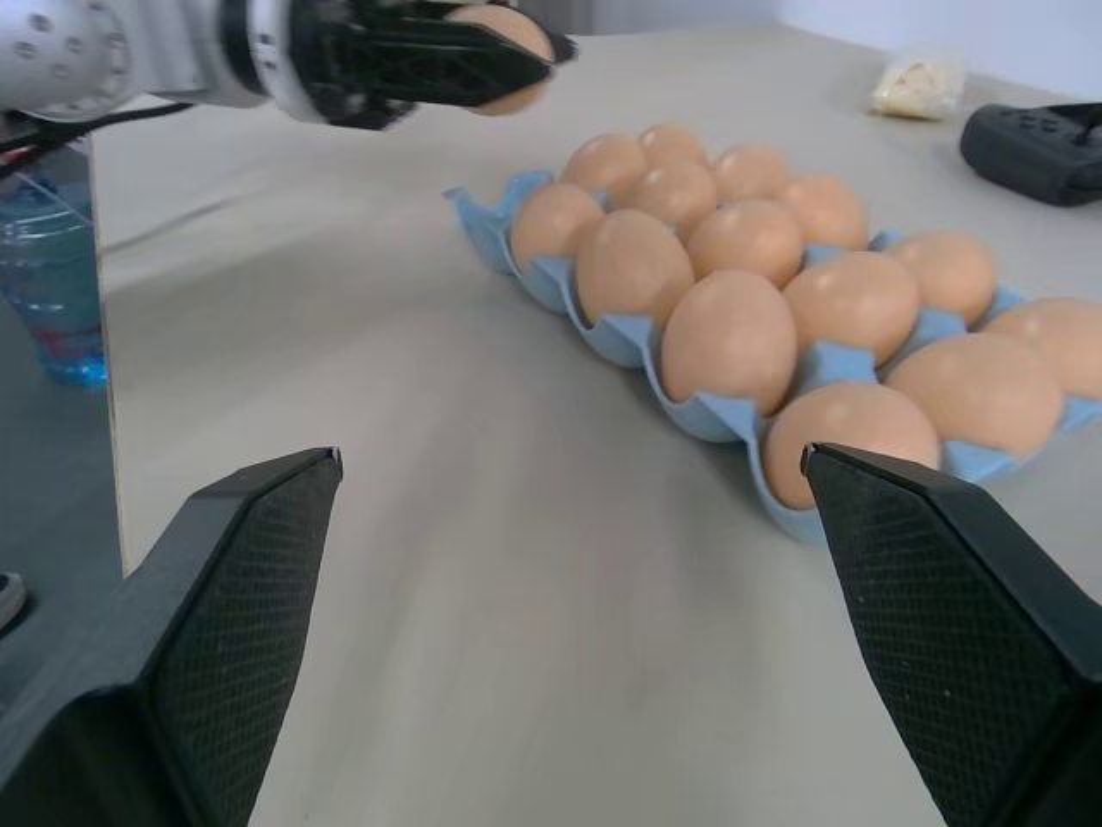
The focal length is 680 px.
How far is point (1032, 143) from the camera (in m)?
0.399
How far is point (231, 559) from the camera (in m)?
0.067
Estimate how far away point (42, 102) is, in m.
0.248
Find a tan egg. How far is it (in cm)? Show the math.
Pixel: (989, 391)
Edge pixels: (937, 341), (1040, 445)
Size in the image = sqrt((1040 - 937)^2 + (445 - 341)^2) = 146 px
Actual size ≈ 3.9 cm
Distance = focal length * actual size / size in the image = 680 * 3.9 / 146 = 18.2 cm
